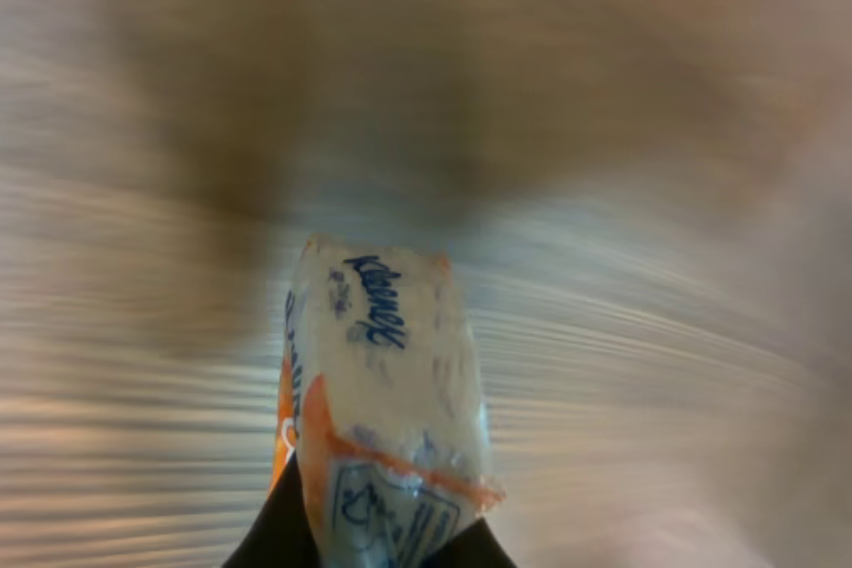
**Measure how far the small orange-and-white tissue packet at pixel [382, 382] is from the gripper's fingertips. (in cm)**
About 3.2 cm from the small orange-and-white tissue packet at pixel [382, 382].

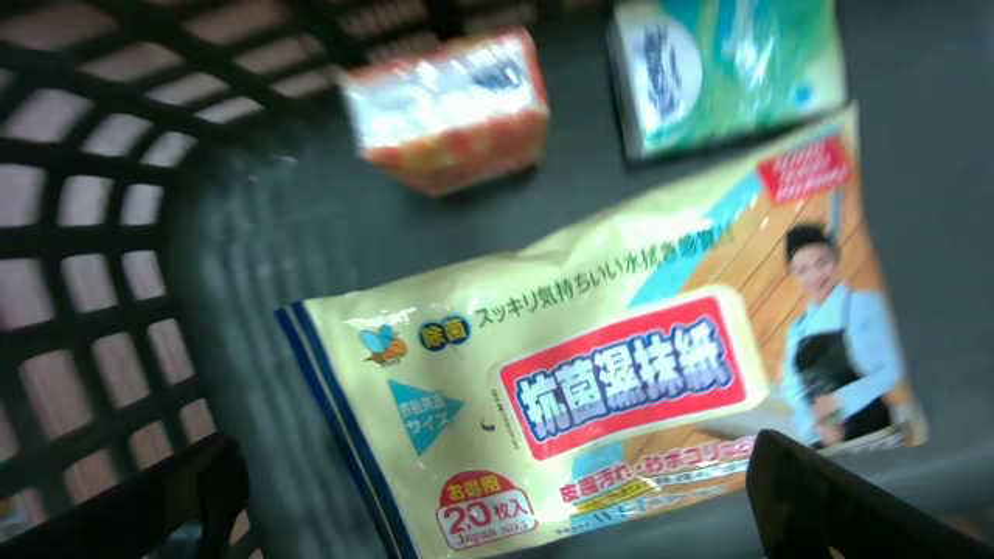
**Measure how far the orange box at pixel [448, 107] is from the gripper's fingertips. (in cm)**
About 9.4 cm from the orange box.

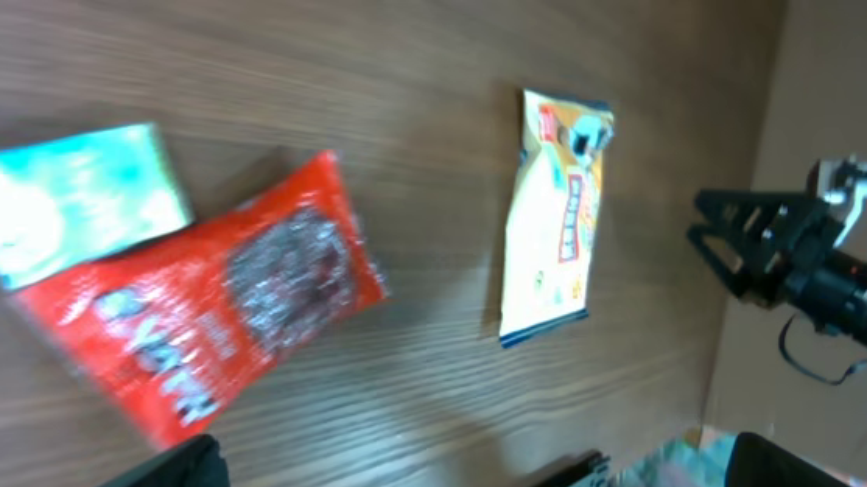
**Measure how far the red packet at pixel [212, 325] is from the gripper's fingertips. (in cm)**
About 21.6 cm from the red packet at pixel [212, 325].

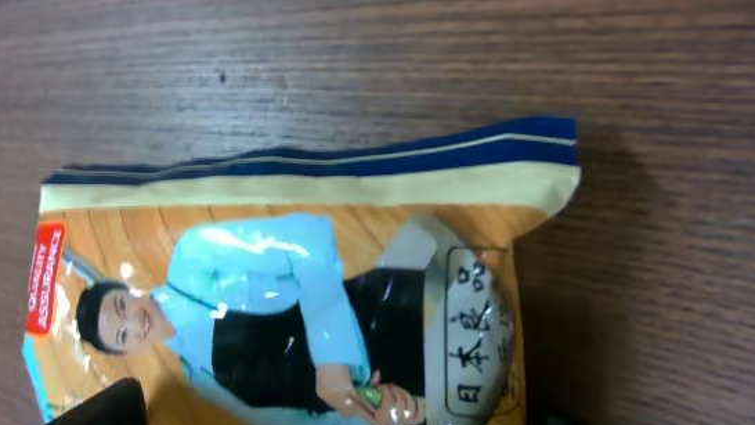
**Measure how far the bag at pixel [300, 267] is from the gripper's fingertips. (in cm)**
About 3.5 cm from the bag at pixel [300, 267].

